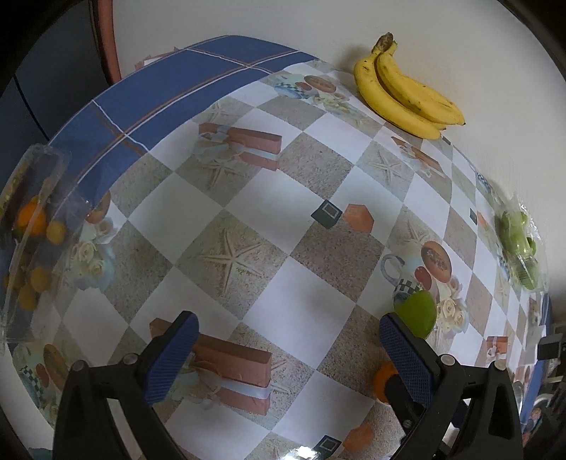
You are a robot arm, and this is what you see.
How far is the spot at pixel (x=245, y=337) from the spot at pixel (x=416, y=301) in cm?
13.5 cm
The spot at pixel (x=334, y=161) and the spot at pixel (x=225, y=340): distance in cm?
19.4 cm
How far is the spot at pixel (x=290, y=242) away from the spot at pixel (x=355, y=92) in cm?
29.5 cm
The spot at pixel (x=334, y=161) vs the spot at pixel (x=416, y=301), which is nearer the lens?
the spot at pixel (x=416, y=301)
